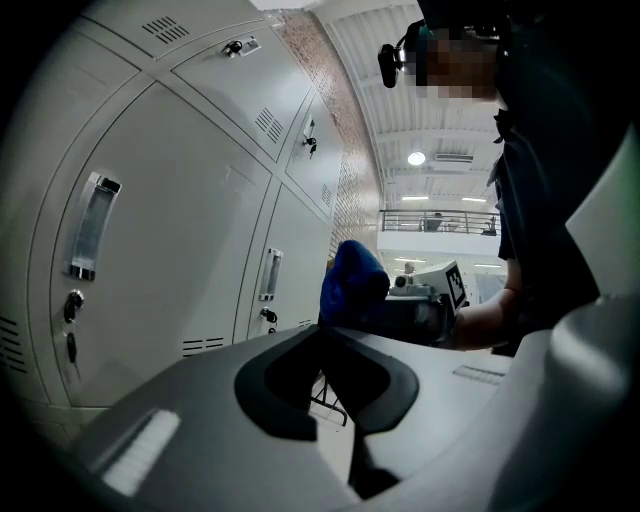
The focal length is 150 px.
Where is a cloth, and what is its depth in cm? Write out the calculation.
Position in the image: (352, 285)
Endpoints: (325, 275), (381, 301)
Size in pixels = √((381 − 325)² + (301 − 275)²) = 62 px
Actual size ≈ 5.1 cm
Distance from the camera = focal length × actual size / size in pixels = 150 × 5.1 / 62 = 12.3 cm
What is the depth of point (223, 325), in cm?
20.7
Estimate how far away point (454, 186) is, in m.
3.576
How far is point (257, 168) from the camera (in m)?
0.248
